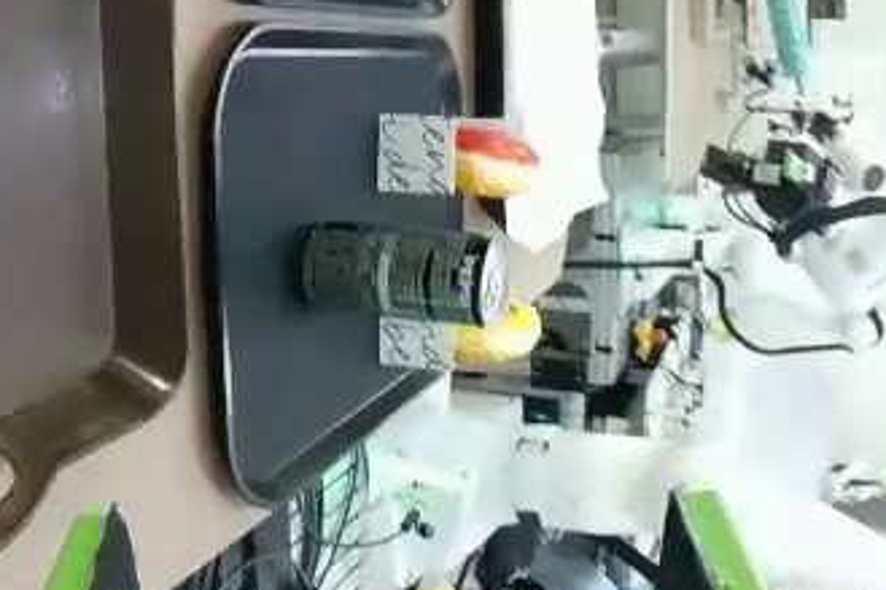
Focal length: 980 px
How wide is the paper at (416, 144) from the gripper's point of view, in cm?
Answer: 5.0 centimetres.
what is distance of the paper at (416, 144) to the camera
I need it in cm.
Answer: 63.5 centimetres.
